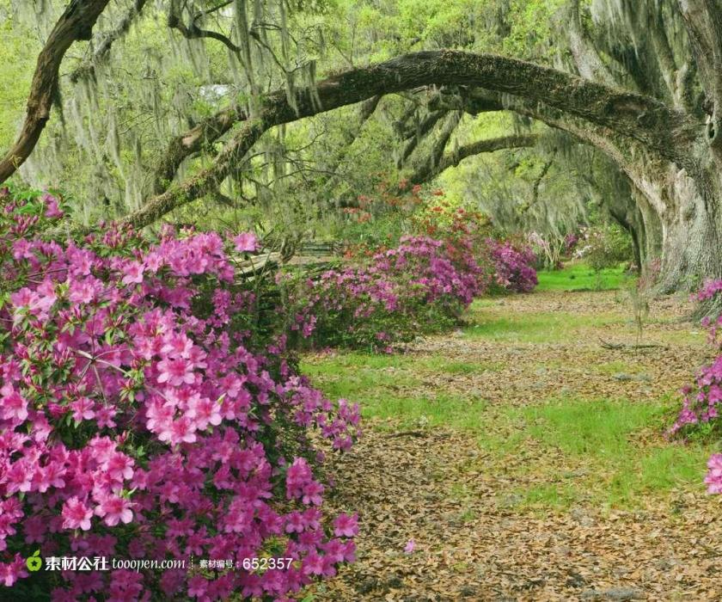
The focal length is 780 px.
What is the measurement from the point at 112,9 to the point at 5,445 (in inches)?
422

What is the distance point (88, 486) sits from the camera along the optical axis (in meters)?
2.30

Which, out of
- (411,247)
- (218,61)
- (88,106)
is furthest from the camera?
(218,61)

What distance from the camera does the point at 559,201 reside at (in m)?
27.4

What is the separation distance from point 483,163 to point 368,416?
67.9 ft

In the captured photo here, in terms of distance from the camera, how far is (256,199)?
11492 millimetres

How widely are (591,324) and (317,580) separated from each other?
1140cm

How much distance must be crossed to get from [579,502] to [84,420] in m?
3.59

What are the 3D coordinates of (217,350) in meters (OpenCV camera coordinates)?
(-0.55, 0.19, 2.99)

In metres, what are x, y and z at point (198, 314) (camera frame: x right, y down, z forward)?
(-0.72, 0.06, 3.45)

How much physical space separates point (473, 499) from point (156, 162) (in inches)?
244

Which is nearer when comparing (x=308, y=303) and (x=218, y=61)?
(x=308, y=303)

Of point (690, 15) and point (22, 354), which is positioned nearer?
point (22, 354)

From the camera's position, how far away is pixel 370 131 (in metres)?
17.9

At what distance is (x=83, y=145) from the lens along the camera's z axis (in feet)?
42.2

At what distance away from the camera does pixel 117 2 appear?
8531 millimetres

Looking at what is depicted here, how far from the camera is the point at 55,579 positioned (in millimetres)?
2588

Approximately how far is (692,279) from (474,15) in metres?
8.25

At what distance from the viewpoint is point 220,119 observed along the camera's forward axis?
922 centimetres

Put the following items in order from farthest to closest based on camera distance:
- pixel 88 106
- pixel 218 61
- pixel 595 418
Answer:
pixel 218 61
pixel 88 106
pixel 595 418

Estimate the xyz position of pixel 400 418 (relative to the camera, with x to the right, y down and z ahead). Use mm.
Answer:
(373, 1096, 7312)

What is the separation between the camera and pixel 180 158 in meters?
9.44

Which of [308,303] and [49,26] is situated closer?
[49,26]
